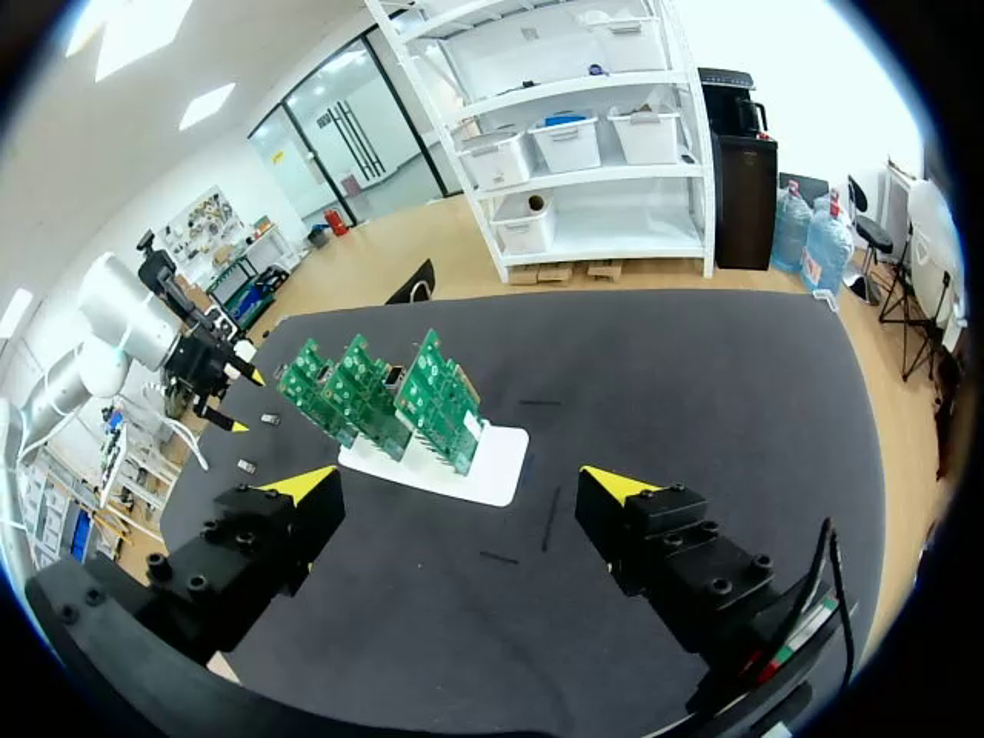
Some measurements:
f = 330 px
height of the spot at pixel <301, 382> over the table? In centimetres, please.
About 13.0 centimetres
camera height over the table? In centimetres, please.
About 27.3 centimetres
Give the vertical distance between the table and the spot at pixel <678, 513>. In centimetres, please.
About 18.7 centimetres
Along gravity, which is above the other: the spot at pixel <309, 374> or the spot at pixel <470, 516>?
The spot at pixel <309, 374>
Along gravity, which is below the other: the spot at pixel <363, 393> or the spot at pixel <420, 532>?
The spot at pixel <420, 532>
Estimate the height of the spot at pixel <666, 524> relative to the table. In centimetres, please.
About 18.6 centimetres
